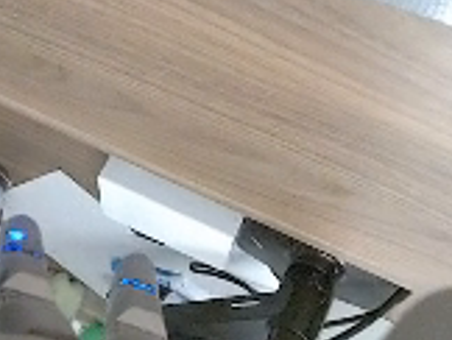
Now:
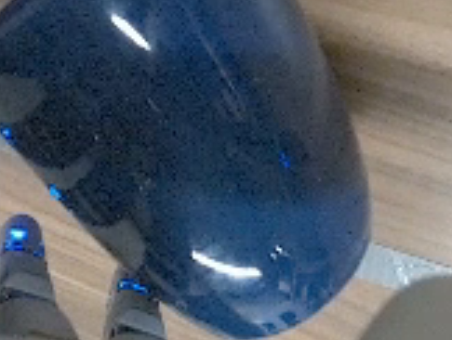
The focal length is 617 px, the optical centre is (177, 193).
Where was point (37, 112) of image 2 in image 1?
out of view
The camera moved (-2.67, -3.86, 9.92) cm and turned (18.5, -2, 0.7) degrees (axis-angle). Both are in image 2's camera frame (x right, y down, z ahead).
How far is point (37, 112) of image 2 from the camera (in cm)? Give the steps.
In image 1: out of view, so can't triangulate
Estimated depth ≈ 14.2 cm
